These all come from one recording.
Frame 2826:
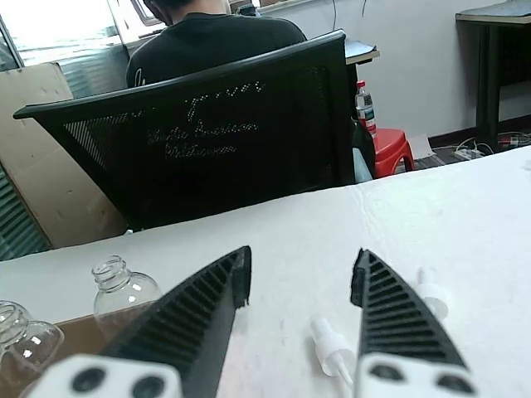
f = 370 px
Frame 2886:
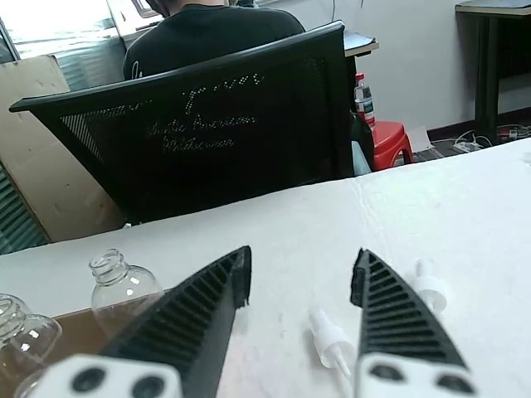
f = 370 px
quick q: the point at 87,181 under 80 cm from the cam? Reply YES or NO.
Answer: NO.
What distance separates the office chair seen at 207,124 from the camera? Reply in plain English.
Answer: About 56.2 cm.
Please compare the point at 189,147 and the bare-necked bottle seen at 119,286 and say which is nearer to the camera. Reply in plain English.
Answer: Going with the bare-necked bottle seen at 119,286.
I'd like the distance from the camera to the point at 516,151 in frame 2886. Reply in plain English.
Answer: Roughly 45.1 cm.
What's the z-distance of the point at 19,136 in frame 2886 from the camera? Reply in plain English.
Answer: The camera is 119.7 cm from the point at 19,136 in frame 2886.
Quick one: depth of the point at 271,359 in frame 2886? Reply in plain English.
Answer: Around 27.2 cm.
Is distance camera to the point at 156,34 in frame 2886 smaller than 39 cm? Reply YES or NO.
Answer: NO.
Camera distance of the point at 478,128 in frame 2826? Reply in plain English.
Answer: It's 241.0 cm away.
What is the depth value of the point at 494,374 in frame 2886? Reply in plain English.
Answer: Roughly 22.7 cm from the viewpoint.
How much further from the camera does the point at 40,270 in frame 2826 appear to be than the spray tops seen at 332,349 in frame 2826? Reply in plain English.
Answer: 20.5 cm, approximately.
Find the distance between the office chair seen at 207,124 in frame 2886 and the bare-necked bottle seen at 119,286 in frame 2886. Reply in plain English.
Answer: 37.8 cm or so.
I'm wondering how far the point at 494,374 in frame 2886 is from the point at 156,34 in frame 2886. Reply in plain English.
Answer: About 85.1 cm.
